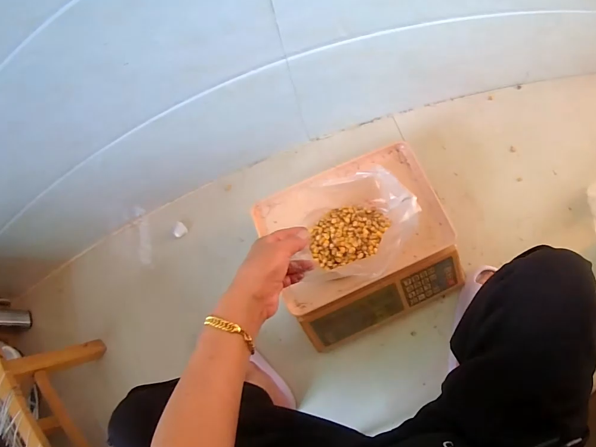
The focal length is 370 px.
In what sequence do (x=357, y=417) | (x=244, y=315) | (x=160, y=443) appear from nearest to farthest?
(x=160, y=443) → (x=244, y=315) → (x=357, y=417)

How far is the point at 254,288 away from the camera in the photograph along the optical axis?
1.208 ft

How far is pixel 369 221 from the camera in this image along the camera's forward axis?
0.655 meters

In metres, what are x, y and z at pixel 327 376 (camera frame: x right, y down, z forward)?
(0.048, 0.308, 0.709)

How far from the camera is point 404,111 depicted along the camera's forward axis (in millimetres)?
842

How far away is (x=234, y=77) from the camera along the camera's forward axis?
1.978 ft

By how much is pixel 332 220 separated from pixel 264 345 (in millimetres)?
305

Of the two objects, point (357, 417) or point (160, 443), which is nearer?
point (160, 443)

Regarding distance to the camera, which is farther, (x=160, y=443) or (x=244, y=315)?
(x=244, y=315)

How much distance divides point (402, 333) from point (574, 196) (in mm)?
545

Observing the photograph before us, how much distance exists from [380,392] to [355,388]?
0.173ft

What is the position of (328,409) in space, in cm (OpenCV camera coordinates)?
(4.4, 37.0, 67.7)

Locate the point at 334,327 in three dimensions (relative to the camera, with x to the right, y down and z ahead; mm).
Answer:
(65, 198, 686)

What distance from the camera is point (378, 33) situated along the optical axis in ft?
1.976

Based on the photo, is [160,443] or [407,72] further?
[407,72]

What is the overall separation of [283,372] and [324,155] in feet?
1.604

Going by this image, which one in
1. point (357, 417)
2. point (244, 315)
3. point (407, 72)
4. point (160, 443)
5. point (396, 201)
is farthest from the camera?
point (407, 72)

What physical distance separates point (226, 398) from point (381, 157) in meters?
0.531

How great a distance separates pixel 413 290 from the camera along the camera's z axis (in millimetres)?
672

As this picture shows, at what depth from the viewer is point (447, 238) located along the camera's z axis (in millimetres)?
624

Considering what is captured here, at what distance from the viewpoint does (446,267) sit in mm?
659

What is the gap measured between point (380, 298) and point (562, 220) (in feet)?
1.572

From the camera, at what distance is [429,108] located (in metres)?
0.838
